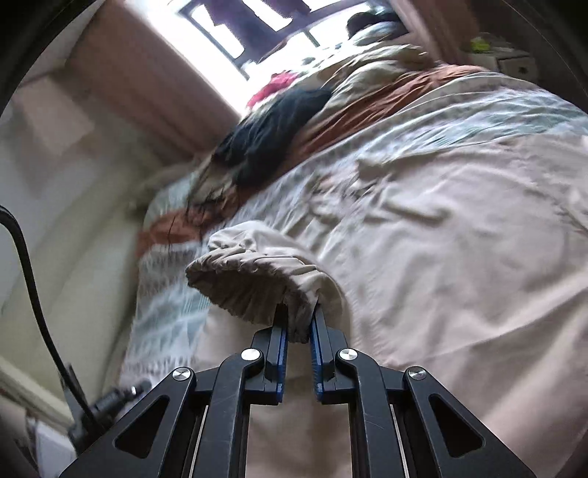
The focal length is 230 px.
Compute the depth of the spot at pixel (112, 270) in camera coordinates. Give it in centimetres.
85.6
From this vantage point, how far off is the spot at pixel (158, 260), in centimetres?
77.4
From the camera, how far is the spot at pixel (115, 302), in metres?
0.809
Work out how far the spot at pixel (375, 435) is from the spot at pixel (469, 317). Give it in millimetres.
188
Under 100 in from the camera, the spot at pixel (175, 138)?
Yep
